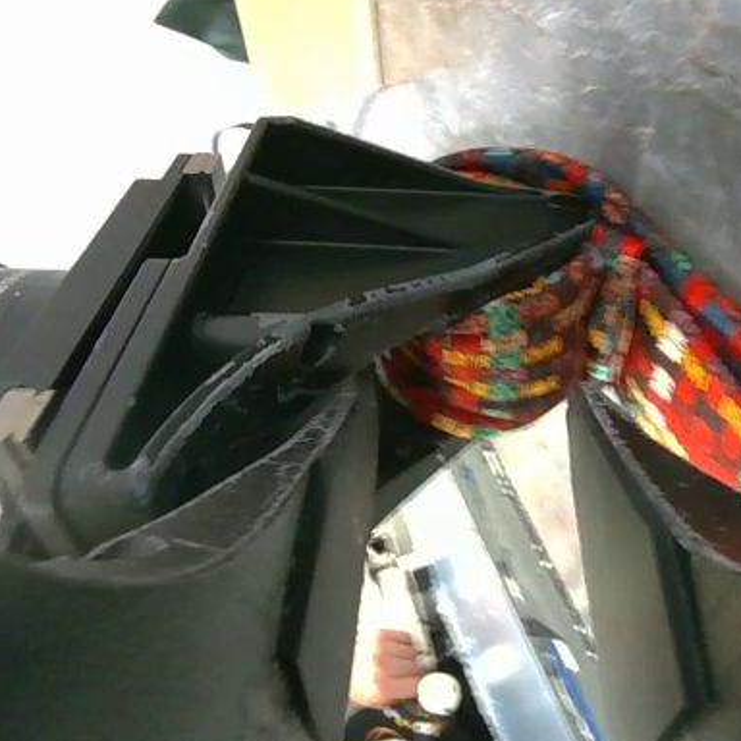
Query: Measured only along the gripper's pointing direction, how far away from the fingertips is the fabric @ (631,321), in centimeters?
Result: ~2.5 centimeters
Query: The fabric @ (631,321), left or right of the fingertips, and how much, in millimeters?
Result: 36 millimeters to the right
